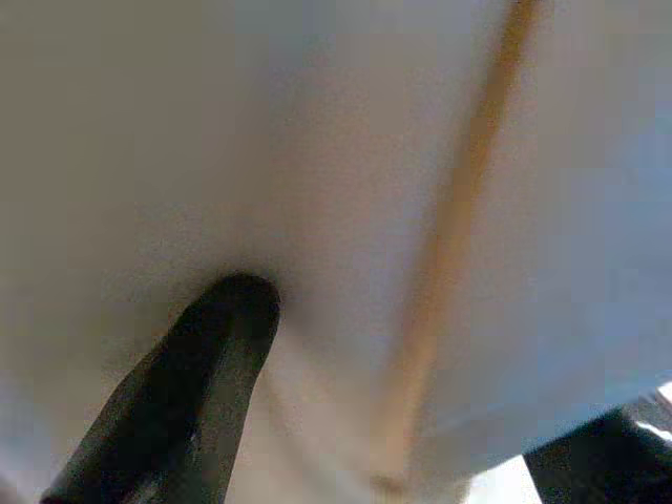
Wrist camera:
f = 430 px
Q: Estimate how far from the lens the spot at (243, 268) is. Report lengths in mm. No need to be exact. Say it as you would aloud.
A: ninety millimetres
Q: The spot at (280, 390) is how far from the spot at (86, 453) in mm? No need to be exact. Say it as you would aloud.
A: fifty millimetres
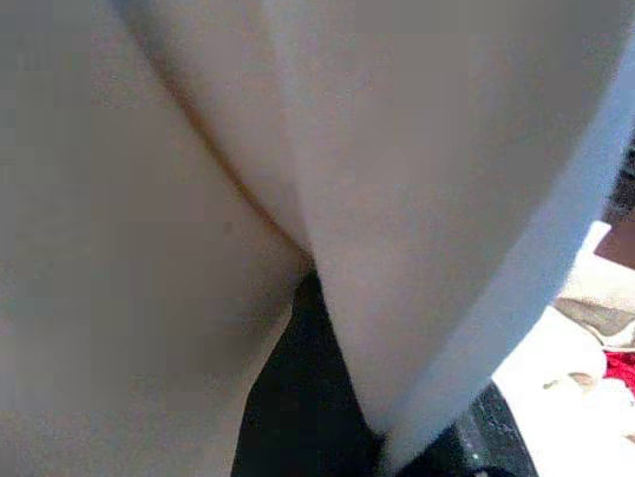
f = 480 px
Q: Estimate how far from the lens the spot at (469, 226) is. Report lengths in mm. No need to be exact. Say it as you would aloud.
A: sixty-five millimetres
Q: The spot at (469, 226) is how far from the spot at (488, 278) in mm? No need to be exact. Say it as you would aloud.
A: seven millimetres
